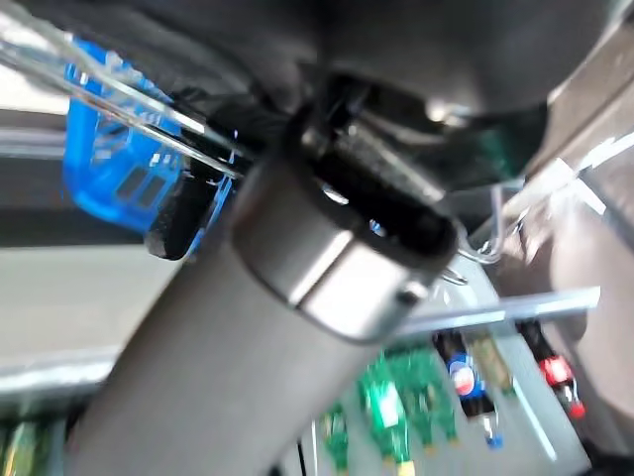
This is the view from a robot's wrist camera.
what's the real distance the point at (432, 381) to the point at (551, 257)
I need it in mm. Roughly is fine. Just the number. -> 707
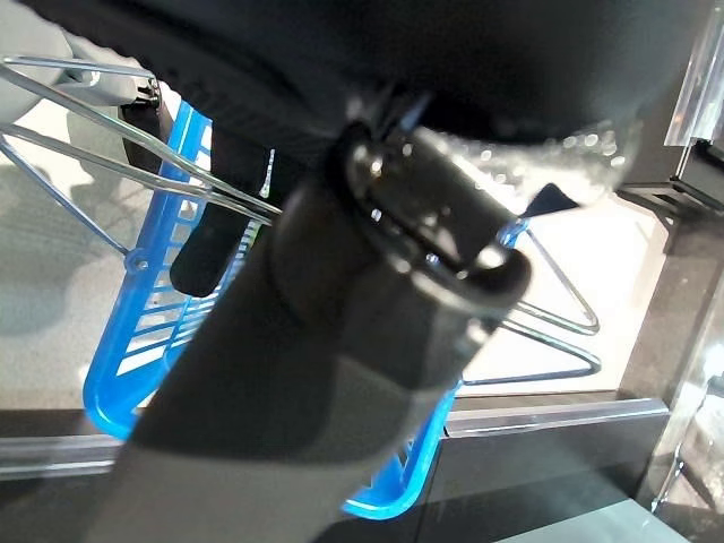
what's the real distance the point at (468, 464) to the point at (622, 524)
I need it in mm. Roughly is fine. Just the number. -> 617
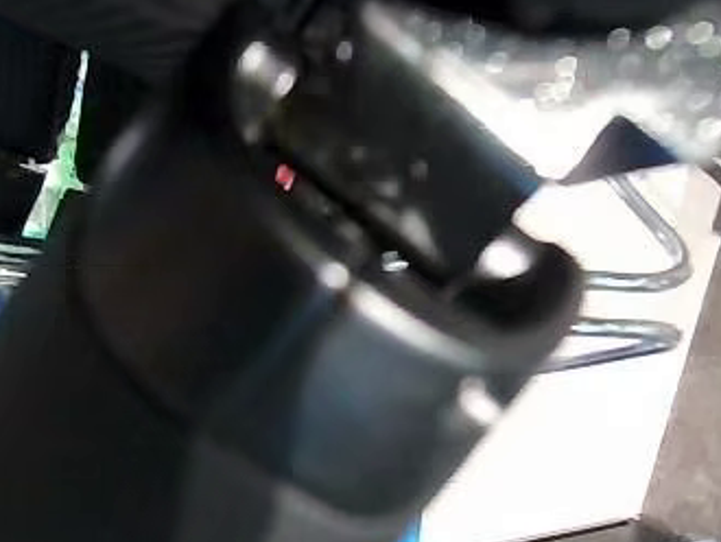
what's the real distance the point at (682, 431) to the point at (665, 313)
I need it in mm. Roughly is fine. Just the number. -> 192
